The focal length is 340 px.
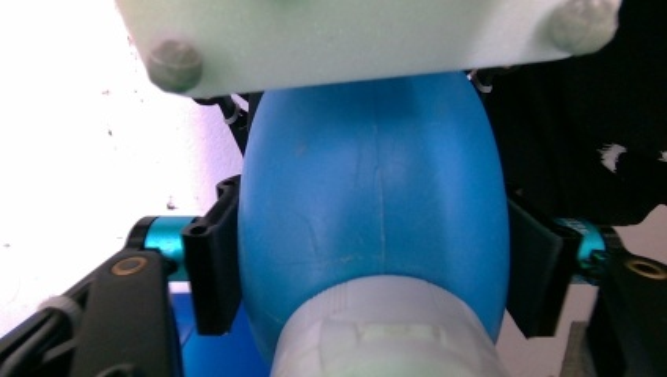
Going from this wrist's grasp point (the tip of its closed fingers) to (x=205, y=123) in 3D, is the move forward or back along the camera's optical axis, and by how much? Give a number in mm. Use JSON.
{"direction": "forward", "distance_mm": 161}

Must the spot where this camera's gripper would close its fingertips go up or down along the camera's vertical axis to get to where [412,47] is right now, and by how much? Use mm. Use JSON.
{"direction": "up", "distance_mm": 29}

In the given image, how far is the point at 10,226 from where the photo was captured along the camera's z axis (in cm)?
29.8

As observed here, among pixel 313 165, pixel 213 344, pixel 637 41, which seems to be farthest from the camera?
pixel 637 41

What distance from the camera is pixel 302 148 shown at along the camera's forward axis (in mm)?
69

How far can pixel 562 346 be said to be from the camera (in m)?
1.15

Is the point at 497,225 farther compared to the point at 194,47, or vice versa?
the point at 497,225

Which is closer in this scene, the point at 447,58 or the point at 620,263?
the point at 447,58

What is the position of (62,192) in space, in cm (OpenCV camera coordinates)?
(-23.3, 0.3, 29.0)

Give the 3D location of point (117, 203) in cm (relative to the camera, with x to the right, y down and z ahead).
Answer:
(-18.7, 1.3, 29.4)

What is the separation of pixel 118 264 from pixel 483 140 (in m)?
0.08

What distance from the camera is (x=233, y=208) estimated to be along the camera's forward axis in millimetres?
89

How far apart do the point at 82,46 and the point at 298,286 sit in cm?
29.3

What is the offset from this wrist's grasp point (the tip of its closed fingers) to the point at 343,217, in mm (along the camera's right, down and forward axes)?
(-8, -2, -47)

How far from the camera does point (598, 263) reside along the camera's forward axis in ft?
0.24

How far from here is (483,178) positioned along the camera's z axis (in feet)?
0.23

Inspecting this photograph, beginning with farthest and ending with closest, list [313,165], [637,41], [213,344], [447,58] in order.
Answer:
[637,41], [213,344], [313,165], [447,58]

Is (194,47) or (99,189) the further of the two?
(99,189)

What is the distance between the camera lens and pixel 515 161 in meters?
0.36

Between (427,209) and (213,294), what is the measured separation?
0.05 meters

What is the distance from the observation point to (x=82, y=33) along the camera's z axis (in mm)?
254

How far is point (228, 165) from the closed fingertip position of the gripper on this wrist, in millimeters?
200

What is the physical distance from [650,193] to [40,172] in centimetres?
58.3

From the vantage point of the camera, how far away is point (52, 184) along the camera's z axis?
28.8 centimetres

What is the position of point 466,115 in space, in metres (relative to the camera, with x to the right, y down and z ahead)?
(0.028, -0.016, 0.073)

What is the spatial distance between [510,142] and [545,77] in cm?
6.9
